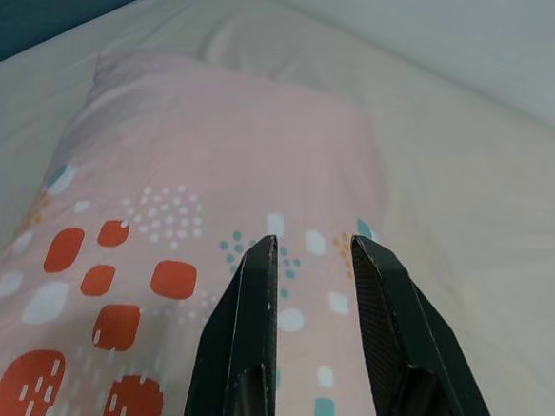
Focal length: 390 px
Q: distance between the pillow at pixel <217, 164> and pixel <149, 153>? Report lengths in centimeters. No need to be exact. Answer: 6cm
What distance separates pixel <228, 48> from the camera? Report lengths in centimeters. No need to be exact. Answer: 75cm
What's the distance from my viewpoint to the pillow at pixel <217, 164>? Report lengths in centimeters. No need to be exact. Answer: 34cm
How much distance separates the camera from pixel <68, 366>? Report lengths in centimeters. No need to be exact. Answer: 22cm
